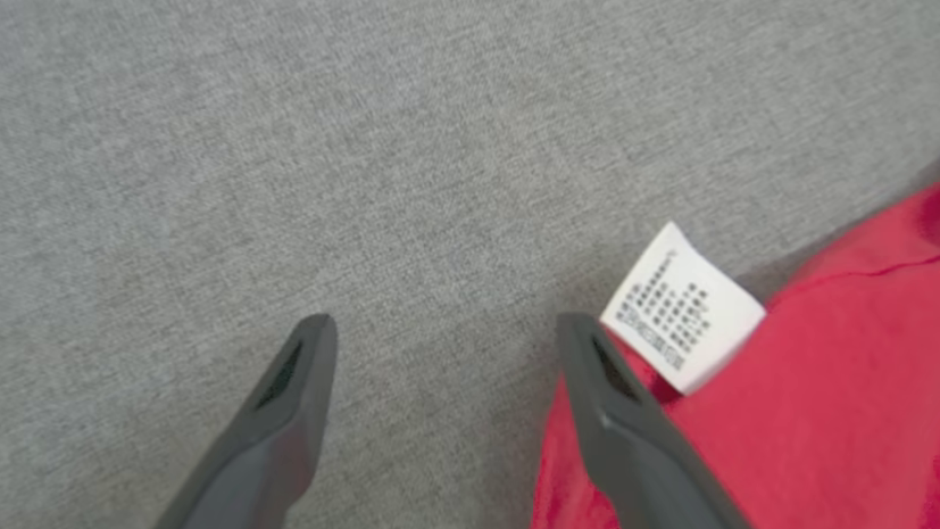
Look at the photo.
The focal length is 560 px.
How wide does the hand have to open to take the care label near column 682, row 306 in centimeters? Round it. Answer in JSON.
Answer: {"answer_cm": 3}
